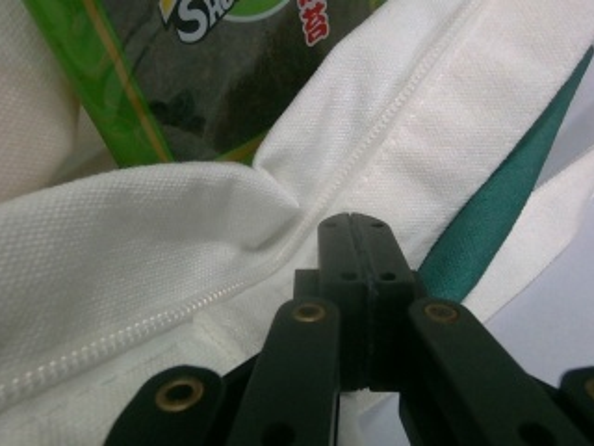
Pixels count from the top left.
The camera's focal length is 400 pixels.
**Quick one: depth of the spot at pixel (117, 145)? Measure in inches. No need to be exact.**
I'd estimate 5in.

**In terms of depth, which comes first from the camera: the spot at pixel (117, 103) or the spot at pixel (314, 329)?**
The spot at pixel (314, 329) is closer to the camera.

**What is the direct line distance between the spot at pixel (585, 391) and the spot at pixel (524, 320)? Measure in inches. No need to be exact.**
Around 4in.

